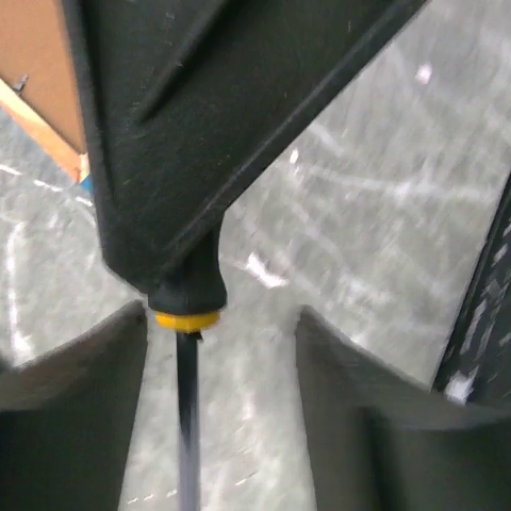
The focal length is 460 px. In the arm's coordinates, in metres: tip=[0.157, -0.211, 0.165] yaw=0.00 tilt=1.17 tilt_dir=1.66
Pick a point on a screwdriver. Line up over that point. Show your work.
Screwdriver: pixel (186, 302)
Going straight down, the gripper lands at: (221, 312)
Gap right in the image ≈ 0.001 m
Gap up in the image ≈ -0.004 m
Image right, in the arm's axes = (cos(yaw), sin(yaw)) = (cos(0.00), sin(0.00)) = (1.000, 0.000)
Image up, in the arm's axes = (-sin(yaw), cos(yaw)) = (0.000, 1.000)
Move = gap right · image right + gap up · image up = 0.001 · (1.000, 0.000) + (-0.004) · (0.000, 1.000) = (0.001, -0.004) m
Target = tip + move = (0.157, -0.211) + (0.001, -0.004) = (0.158, -0.215) m
Distance to move = √(0.001² + (-0.004)²) = 0.004 m
Lined up already (within 0.02 m)? 0.004 < 0.02, so yes
